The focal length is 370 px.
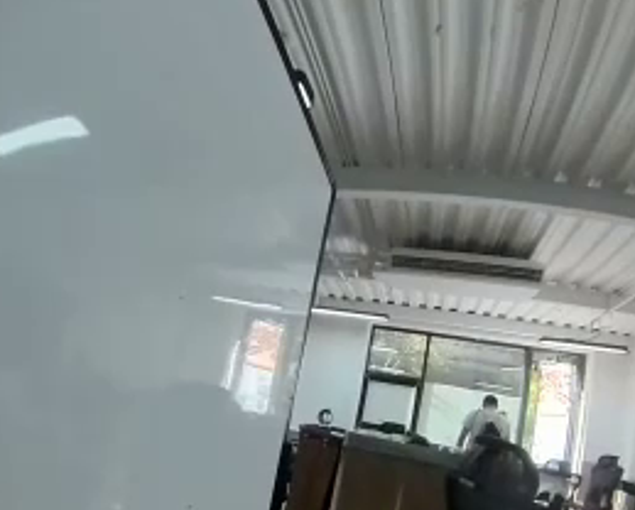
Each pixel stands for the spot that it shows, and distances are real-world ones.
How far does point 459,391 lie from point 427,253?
172.0 centimetres

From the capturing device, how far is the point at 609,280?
3306 millimetres

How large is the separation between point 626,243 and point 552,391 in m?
1.884

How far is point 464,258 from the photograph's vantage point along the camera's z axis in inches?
128.17

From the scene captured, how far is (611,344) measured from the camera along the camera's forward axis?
12.036ft

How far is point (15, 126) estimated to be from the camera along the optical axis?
19.8 cm

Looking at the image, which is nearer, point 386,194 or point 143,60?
point 143,60

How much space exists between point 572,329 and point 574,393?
0.763 meters

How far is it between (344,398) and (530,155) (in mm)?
3264

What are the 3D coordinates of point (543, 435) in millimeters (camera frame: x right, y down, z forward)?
(2579, 1907, 3411)

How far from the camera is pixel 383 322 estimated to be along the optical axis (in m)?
4.265

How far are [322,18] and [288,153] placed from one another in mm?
1528

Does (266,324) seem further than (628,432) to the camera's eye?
No

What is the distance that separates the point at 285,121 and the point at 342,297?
4.022 metres

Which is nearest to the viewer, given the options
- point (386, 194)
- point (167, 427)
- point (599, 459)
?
point (167, 427)

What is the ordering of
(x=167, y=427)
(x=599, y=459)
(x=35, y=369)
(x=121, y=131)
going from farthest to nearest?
(x=599, y=459)
(x=167, y=427)
(x=121, y=131)
(x=35, y=369)

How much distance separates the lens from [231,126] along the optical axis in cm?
44.6

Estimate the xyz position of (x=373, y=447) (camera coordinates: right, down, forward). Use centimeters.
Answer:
(31.1, 104.0, 181.5)

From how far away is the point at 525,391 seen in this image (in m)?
3.652

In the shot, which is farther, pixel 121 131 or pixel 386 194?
pixel 386 194

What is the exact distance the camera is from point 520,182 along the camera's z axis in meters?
2.393

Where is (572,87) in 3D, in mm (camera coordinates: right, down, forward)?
(1292, -951, 1729)

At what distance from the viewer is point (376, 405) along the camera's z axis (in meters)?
4.057
